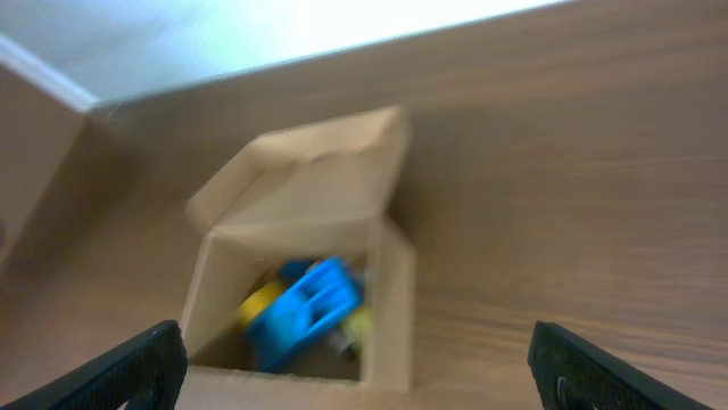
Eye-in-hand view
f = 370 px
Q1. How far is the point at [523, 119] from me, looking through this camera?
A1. 40.6 cm

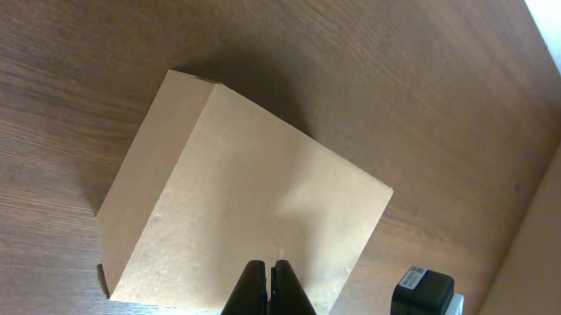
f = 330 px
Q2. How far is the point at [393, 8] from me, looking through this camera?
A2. 37.6 cm

